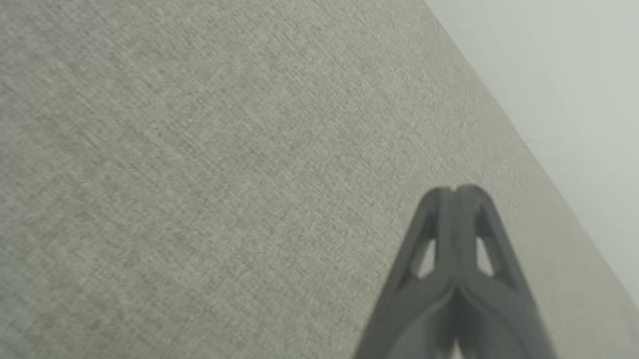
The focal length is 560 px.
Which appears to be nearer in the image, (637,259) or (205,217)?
(205,217)

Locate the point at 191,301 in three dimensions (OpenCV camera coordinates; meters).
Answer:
(-0.038, 0.037, 0.190)

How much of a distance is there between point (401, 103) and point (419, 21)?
0.10m

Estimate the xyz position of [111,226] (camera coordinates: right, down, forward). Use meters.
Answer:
(-0.058, 0.013, 0.182)

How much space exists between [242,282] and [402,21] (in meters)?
0.23

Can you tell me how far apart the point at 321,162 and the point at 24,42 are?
0.11 metres

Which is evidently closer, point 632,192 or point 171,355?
point 171,355

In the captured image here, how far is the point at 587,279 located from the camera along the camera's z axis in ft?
1.37

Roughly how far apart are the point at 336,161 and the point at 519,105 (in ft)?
1.52

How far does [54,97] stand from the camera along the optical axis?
0.19m

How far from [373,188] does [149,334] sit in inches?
4.91

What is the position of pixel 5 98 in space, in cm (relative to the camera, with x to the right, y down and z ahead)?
(-8.3, -2.2, 17.6)

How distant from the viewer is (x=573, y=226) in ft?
1.48

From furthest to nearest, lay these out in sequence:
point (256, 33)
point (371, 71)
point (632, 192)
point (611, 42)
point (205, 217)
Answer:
point (632, 192)
point (611, 42)
point (371, 71)
point (256, 33)
point (205, 217)

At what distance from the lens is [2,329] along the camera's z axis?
157mm

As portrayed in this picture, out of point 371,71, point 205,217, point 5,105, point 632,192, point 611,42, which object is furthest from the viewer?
point 632,192

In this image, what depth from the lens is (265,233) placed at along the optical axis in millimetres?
219

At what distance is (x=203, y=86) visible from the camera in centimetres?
22.6

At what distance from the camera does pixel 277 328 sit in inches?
8.10

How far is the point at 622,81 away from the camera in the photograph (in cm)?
58.5

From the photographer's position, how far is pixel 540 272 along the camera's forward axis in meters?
0.36

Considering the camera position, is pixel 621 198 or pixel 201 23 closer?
pixel 201 23

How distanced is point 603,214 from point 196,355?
0.67m
